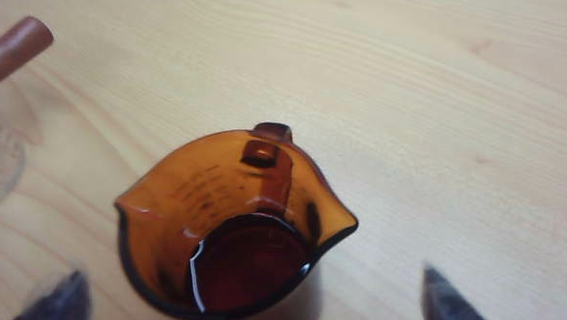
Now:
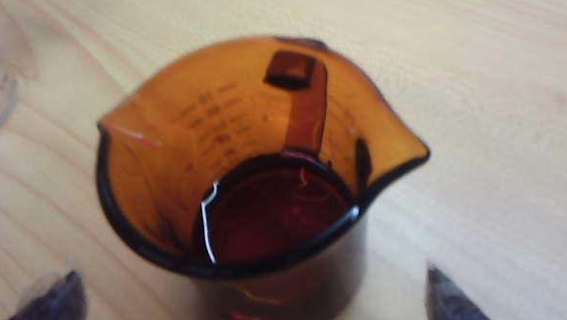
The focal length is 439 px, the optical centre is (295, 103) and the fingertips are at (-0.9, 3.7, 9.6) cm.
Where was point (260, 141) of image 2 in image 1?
[238, 205]
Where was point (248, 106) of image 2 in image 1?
[228, 180]
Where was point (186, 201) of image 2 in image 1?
[179, 258]
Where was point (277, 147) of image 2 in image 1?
[251, 209]
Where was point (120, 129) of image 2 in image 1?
[132, 207]
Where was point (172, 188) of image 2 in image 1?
[169, 249]
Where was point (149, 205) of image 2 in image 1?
[153, 264]
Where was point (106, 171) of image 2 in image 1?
[126, 244]
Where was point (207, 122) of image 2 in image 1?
[196, 194]
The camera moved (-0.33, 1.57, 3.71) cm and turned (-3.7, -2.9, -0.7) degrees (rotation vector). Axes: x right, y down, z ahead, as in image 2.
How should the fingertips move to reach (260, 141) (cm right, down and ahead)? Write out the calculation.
Same point in image 1: (238, 205)
Lens distortion: small
With the camera's turn undone = (238, 205) rotated by (3.7, 2.9, 0.7) degrees = (260, 175)
Shift in y = 175 - 141 = 34 px
Pixels from centre = 175 - 103 = 72 px
Depth = (focal length · move down - pixels from centre · move ahead) / shift = (439 · 1.57 - 72 · 3.71) / 34 = (689.23 - 267.12) / 34 = 422.11 / 34 = 12.4 cm
Right of the camera = (x - centre x) · depth / focal length = (260 - 295) · 12.4 / 439 = -1.0 cm
Down from the camera = (y - centre y) · depth / focal length = (141 - 103) · 12.4 / 439 = 1.1 cm
Offset = (right, down, depth) - fingertips = (-1.0, 1.1, 12.4) - (-0.9, 3.7, 9.6) = (-0.1, -2.6, 2.8) cm
Would closing now pinch that exact spot? no
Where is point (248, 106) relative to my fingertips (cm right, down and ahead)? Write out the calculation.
Same point in image 1: (228, 180)
Lens distortion: small
With the camera's turn undone = (228, 180) rotated by (3.7, 2.9, 0.7) degrees = (250, 150)
Shift in y = 150 - 106 = 44 px
Pixels from centre = 150 - 103 = 47 px
Depth = (focal length · move down - pixels from centre · move ahead) / shift = (439 · 1.57 - 47 · 3.71) / 44 = (689.23 - 174.37) / 44 = 514.86 / 44 = 11.7 cm
Right of the camera = (x - centre x) · depth / focal length = (248 - 295) · 11.7 / 439 = -1.3 cm
Down from the camera = (y - centre y) · depth / focal length = (106 - 103) · 11.7 / 439 = 0.1 cm
Offset = (right, down, depth) - fingertips = (-1.3, 0.1, 11.7) - (-0.9, 3.7, 9.6) = (-0.4, -3.6, 2.1) cm
Would closing now pinch that exact spot? no
